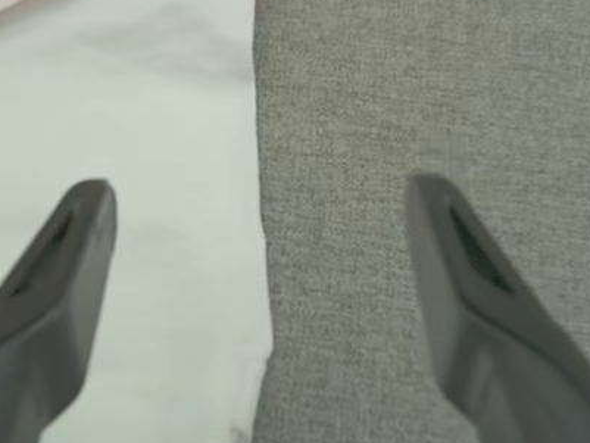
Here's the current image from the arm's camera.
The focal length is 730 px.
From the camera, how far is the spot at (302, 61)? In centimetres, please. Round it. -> 18
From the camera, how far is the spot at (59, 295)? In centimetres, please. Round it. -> 8
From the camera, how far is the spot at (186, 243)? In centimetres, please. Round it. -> 16
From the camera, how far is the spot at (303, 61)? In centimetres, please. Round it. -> 18
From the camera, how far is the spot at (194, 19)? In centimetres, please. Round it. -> 17
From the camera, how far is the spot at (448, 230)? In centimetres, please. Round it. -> 9
